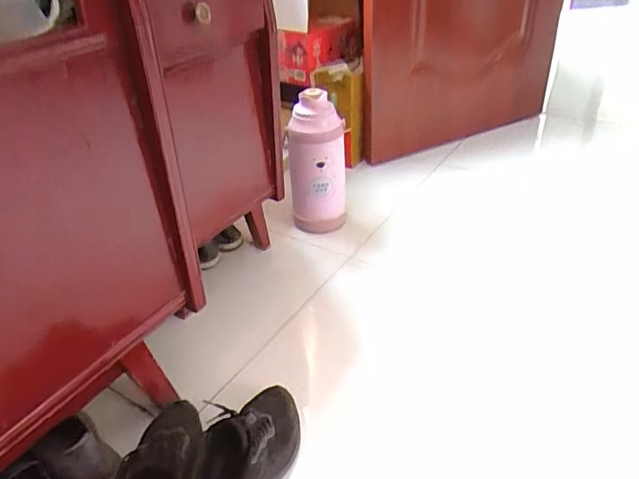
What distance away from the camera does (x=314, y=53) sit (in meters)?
1.40

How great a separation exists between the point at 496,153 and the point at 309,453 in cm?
120.6

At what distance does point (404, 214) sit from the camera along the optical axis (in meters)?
1.54

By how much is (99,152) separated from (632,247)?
1832 millimetres

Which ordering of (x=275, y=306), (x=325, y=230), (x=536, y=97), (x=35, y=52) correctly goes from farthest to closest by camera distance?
(x=536, y=97) > (x=275, y=306) > (x=325, y=230) > (x=35, y=52)

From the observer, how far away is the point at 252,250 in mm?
1431

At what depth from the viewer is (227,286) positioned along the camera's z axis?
155.4cm

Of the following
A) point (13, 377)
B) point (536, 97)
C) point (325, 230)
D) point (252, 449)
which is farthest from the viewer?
point (536, 97)

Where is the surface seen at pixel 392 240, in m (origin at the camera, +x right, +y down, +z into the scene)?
(0.218, 0.003, 1.518)

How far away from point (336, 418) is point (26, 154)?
125.5 centimetres

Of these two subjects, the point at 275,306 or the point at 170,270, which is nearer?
the point at 170,270

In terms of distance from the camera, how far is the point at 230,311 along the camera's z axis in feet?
5.30

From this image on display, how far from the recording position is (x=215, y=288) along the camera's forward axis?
1.55m

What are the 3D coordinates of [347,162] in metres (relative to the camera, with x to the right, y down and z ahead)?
(0.091, -0.246, 1.632)

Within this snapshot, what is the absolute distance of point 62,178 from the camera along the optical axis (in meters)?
0.83

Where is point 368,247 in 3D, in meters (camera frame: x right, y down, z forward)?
(0.136, 0.021, 1.406)

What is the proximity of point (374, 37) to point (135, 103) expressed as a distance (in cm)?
75.4

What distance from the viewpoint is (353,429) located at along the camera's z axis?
170.1 centimetres

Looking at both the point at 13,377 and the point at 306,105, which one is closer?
the point at 13,377

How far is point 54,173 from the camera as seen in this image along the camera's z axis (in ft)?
2.73

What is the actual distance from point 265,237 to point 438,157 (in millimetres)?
739

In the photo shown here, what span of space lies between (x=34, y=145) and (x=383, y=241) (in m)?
0.94

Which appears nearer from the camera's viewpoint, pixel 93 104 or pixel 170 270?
pixel 93 104
